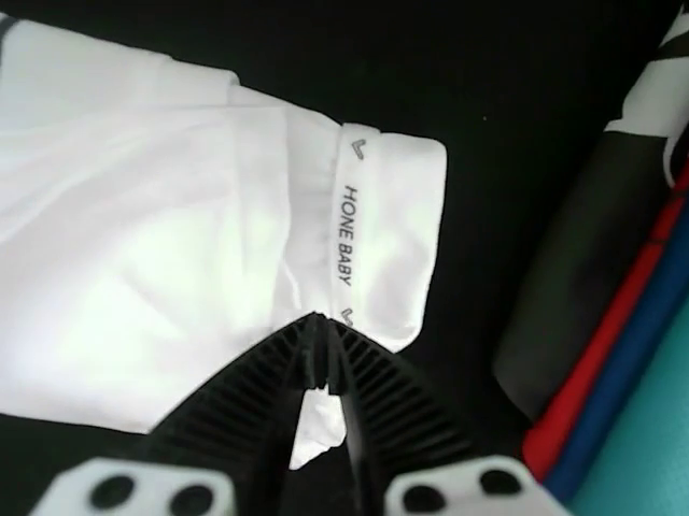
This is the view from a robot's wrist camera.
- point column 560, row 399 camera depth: 148 millimeters
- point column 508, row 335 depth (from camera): 159 millimeters
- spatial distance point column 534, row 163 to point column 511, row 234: 23 millimeters
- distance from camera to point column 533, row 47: 142 millimeters
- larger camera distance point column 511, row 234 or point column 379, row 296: point column 511, row 234
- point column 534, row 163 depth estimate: 150 millimeters
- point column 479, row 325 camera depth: 163 millimeters
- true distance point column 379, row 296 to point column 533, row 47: 85 millimeters
